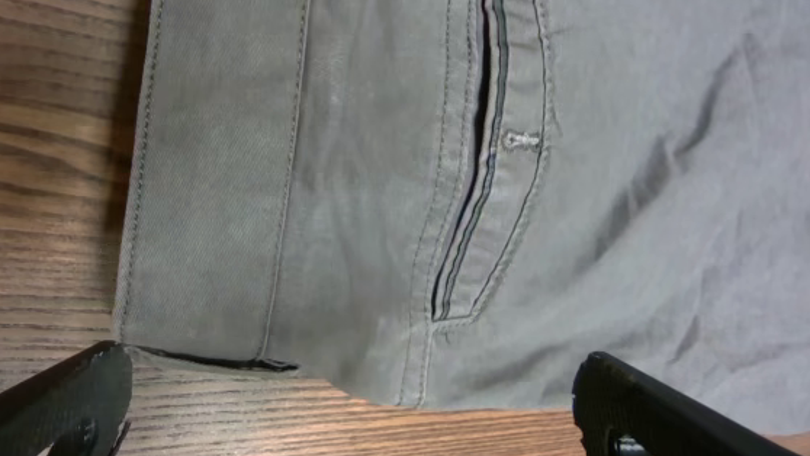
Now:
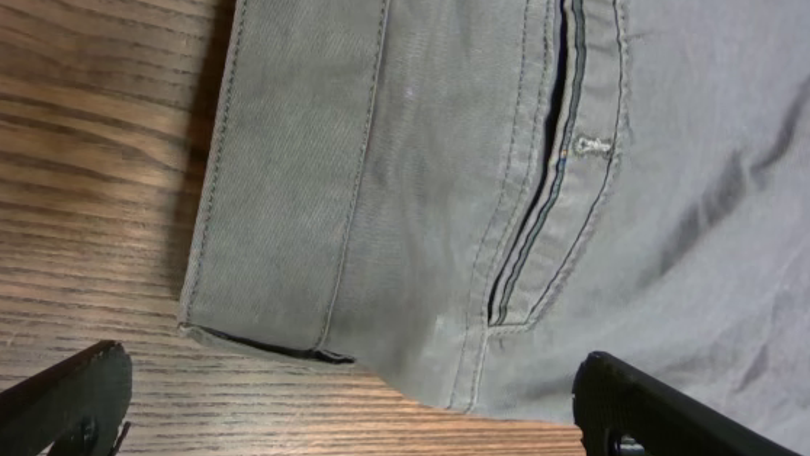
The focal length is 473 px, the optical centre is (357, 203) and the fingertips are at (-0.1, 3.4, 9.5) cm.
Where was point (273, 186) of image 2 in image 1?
[200, 201]
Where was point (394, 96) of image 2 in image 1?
[318, 103]
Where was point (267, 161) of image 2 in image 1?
[193, 176]
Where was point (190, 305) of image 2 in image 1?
[123, 326]
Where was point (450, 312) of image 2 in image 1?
[392, 312]
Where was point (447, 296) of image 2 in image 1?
[388, 296]
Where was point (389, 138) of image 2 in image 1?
[317, 145]
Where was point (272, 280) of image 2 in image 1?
[206, 294]
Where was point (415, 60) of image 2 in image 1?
[339, 66]
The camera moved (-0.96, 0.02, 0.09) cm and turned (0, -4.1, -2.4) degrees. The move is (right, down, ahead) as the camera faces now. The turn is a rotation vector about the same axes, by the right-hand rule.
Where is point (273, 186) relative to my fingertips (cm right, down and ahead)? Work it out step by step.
Match in image 1: (200, 201)
Lens distortion: small
Without the rotation = (200, 201) rotated by (0, 4.1, 2.4) degrees = (237, 195)
Shift in x = 237 - 273 = -36 px
Pixels from centre = 237 - 357 = -120 px
Depth = (focal length · move right - pixels from centre · move ahead) / shift = (473 · (-0.96) - (-120) · 0.09) / (-36) = (-454.08 - (-10.8)) / (-36) = -443.28 / (-36) = 12.3 cm
Right of the camera = (x - centre x) · depth / focal length = (273 - 357) · 12.3 / 473 = -2.2 cm
Down from the camera = (y - centre y) · depth / focal length = (186 - 203) · 12.3 / 473 = -0.4 cm
From the fingertips = (right, down, depth) - fingertips = (-2.2, -0.4, 12.3) - (-0.1, 3.4, 9.5) = (-2.1, -3.8, 2.8) cm
Between the fingers? no
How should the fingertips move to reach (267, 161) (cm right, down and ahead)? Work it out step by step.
Match in image 1: (193, 176)
Lens distortion: small
Without the rotation = (193, 176) rotated by (0, 4.1, 2.4) degrees = (231, 171)
Shift in x = 231 - 267 = -36 px
Pixels from centre = 231 - 357 = -126 px
Depth = (focal length · move right - pixels from centre · move ahead) / shift = (473 · (-0.96) - (-126) · 0.09) / (-36) = (-454.08 - (-11.34)) / (-36) = -442.74 / (-36) = 12.3 cm
Right of the camera = (x - centre x) · depth / focal length = (267 - 357) · 12.3 / 473 = -2.3 cm
Down from the camera = (y - centre y) · depth / focal length = (161 - 203) · 12.3 / 473 = -1.1 cm
From the fingertips = (right, down, depth) - fingertips = (-2.3, -1.1, 12.3) - (-0.1, 3.4, 9.5) = (-2.2, -4.5, 2.8) cm
Between the fingers? no
